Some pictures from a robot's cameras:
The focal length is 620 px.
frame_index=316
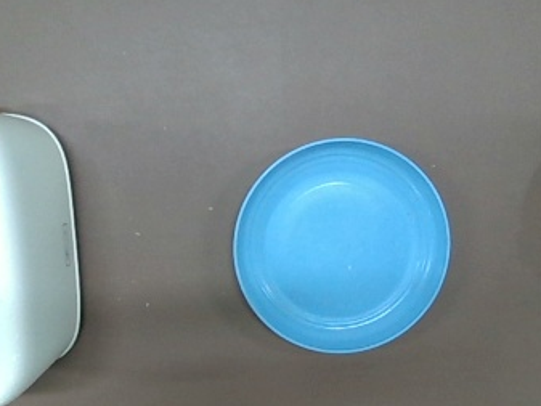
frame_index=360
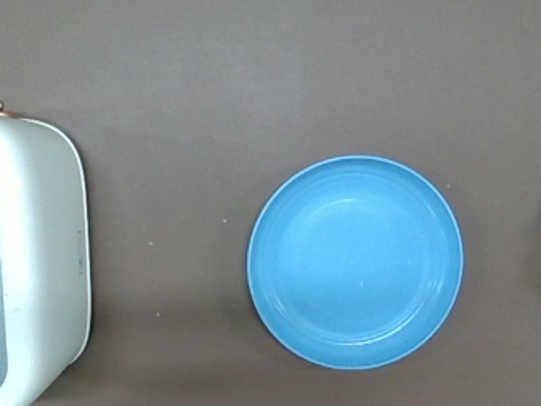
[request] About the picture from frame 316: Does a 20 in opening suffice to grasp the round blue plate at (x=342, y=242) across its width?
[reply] Yes
